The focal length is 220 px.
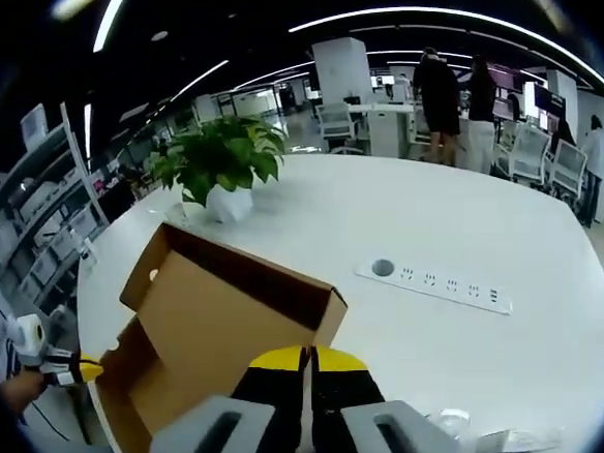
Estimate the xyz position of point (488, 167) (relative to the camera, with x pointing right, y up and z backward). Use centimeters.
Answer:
(218.6, 76.7, -181.3)

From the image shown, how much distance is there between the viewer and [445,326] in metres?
0.241

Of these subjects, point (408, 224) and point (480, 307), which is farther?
point (408, 224)

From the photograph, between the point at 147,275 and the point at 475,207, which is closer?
the point at 147,275

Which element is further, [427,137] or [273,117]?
[273,117]

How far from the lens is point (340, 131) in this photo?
9.508 feet

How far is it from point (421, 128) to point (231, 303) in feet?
9.753

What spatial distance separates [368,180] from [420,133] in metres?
2.402

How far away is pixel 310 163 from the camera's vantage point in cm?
90.7

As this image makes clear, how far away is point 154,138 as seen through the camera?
15.617 feet

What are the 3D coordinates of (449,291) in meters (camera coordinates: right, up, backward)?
(0.241, -0.101, -0.286)

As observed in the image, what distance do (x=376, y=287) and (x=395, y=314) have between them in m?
0.062

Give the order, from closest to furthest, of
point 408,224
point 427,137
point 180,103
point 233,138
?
point 408,224
point 233,138
point 427,137
point 180,103

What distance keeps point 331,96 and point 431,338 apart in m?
5.479

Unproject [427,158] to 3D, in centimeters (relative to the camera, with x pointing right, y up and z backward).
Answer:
(156.9, 88.8, -233.9)

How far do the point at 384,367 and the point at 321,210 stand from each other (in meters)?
0.413

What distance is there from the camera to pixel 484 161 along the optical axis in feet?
5.892

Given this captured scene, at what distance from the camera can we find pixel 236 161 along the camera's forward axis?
1.662 ft

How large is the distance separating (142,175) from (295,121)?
4104 mm

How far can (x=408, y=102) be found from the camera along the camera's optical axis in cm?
400.3

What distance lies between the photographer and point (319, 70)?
4.283 m

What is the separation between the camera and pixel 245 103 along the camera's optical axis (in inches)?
211.04

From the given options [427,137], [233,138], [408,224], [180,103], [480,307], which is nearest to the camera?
[480,307]
